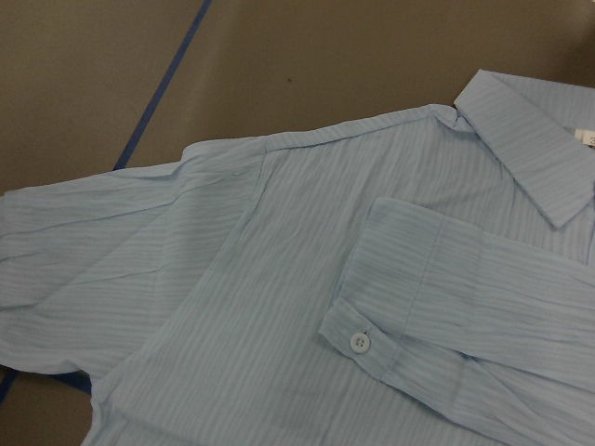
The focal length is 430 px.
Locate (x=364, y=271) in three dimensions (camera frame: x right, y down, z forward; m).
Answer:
(0.046, 0.035, 0.297)

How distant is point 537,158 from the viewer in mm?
305

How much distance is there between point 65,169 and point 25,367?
0.564ft

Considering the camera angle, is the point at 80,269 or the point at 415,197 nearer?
the point at 415,197

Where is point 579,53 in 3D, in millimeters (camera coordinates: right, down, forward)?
(220, -132, 335)

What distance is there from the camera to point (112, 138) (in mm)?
394

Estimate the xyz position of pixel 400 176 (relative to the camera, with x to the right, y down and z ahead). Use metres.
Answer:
(0.076, -0.034, 0.323)

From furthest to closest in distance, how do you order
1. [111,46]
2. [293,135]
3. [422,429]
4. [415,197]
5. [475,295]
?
[111,46] > [293,135] > [415,197] > [475,295] > [422,429]

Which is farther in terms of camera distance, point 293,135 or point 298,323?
point 293,135

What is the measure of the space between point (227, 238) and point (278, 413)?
13.0cm

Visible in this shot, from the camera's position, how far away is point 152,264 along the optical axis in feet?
1.09

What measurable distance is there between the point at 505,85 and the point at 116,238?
32.9cm

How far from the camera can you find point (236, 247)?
1.064 feet

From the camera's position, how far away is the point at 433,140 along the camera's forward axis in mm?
328

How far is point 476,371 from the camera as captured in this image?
0.26 meters

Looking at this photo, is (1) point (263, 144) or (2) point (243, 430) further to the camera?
(1) point (263, 144)

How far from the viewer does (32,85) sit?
447mm

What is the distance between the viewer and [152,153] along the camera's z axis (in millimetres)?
378

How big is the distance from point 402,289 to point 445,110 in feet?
0.48

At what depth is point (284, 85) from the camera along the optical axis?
38.2 cm

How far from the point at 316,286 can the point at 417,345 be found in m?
0.08

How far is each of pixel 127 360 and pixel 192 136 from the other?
191mm

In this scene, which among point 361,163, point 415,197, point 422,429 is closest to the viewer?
point 422,429
